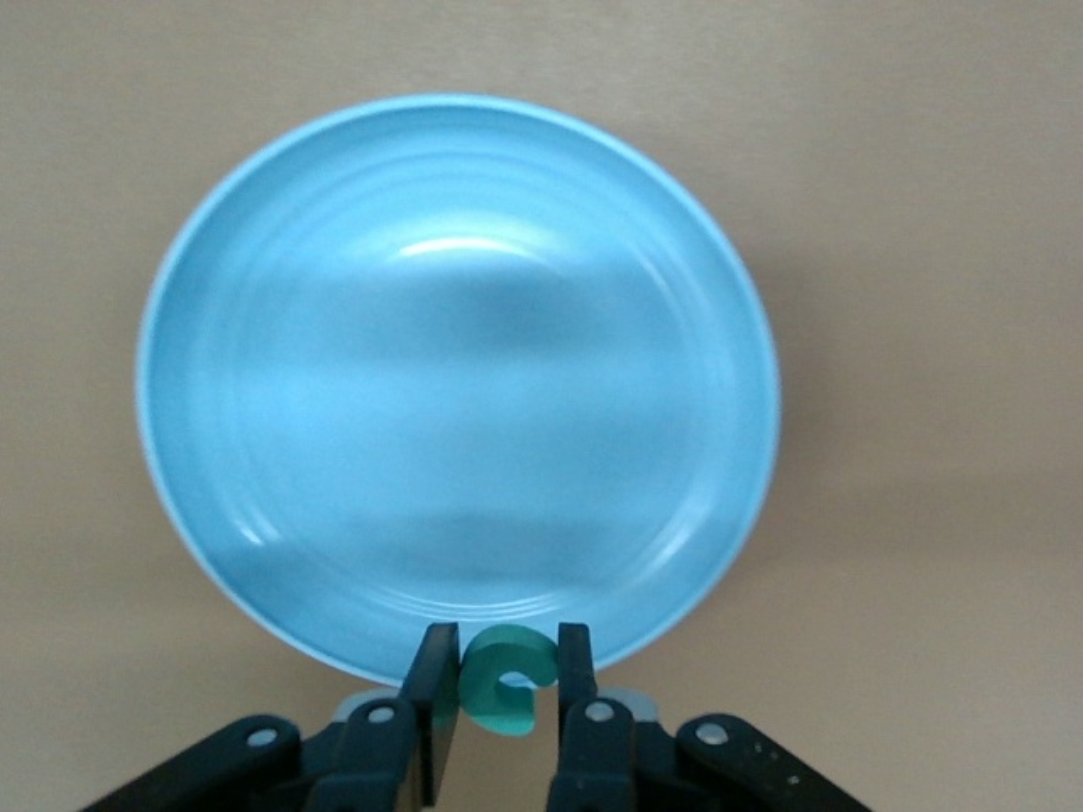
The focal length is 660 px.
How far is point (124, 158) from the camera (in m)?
0.198
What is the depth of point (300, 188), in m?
0.194
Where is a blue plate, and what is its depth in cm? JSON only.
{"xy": [457, 376], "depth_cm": 22.0}
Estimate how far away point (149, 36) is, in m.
0.188
